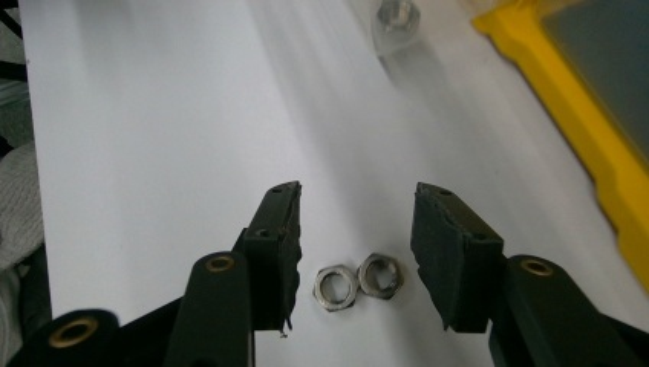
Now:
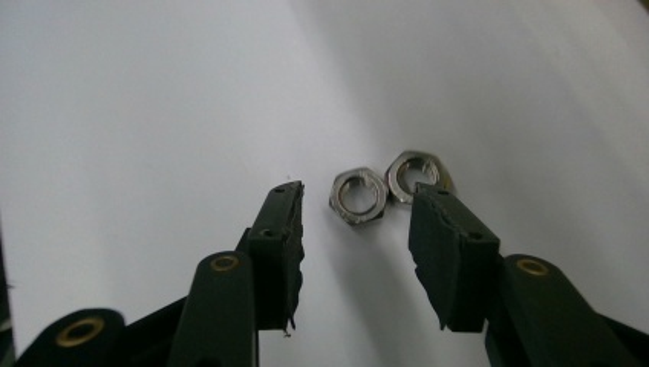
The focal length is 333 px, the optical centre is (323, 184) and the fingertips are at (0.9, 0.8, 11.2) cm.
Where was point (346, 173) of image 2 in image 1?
[327, 269]
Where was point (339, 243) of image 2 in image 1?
[320, 325]
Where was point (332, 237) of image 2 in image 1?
[316, 321]
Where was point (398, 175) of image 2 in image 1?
[367, 273]
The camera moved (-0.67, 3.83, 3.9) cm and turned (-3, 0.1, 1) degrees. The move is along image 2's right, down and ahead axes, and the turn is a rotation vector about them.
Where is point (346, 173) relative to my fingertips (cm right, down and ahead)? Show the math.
Same point in image 1: (327, 269)
Lens distortion: small
With the camera's turn undone = (327, 269) rotated by (3, -0.1, -1) degrees = (328, 251)
Parallax in y = 251 - 173 = 78 px
Pixels from centre = 251 - 184 = 67 px
Depth = (focal length × move down - pixels from centre × move ahead) / parallax = (333 × 3.83 - 67 × 3.9) / 78 = (1275.39 - 261.3) / 78 = 1014.09 / 78 = 13.0 cm
Right of the camera = (x - centre x) × depth / focal length = (346 - 323) × 13.0 / 333 = 0.9 cm
Down from the camera = (y - centre y) × depth / focal length = (173 - 184) × 13.0 / 333 = -0.4 cm
Offset = (right, down, depth) - fingertips = (0.9, -0.4, 13.0) - (0.9, 0.8, 11.2) = (0.0, -1.2, 1.8) cm
If I closed now, would that point be between the fingertips? no
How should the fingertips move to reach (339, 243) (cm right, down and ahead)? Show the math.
Same point in image 1: (320, 325)
Lens distortion: small
With the camera's turn undone = (320, 325) rotated by (3, -0.1, -1) degrees = (322, 305)
Parallax in y = 305 - 243 = 62 px
Pixels from centre = 305 - 184 = 121 px
Depth = (focal length × move down - pixels from centre × move ahead) / parallax = (333 × 3.83 - 121 × 3.9) / 62 = (1275.39 - 471.9) / 62 = 803.49 / 62 = 13.0 cm
Right of the camera = (x - centre x) × depth / focal length = (339 - 323) × 13.0 / 333 = 0.6 cm
Down from the camera = (y - centre y) × depth / focal length = (243 - 184) × 13.0 / 333 = 2.3 cm
Offset = (right, down, depth) - fingertips = (0.6, 2.3, 13.0) - (0.9, 0.8, 11.2) = (-0.3, 1.5, 1.8) cm
If I closed now, would that point be between the fingertips? no
